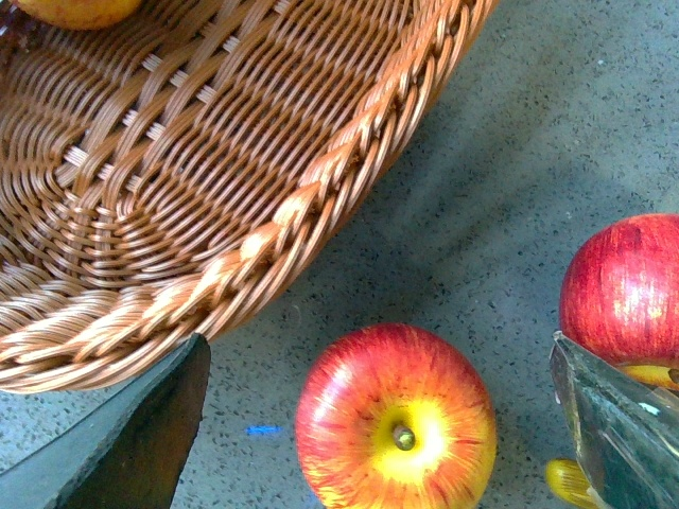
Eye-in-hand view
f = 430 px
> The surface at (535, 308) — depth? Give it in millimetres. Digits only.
212
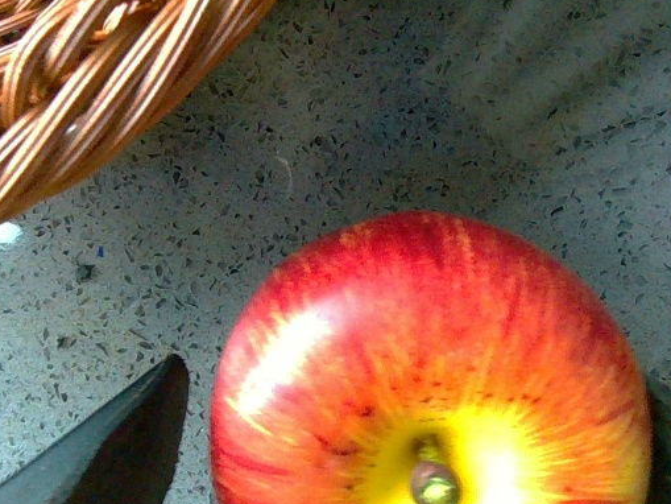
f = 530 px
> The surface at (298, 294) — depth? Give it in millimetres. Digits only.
72
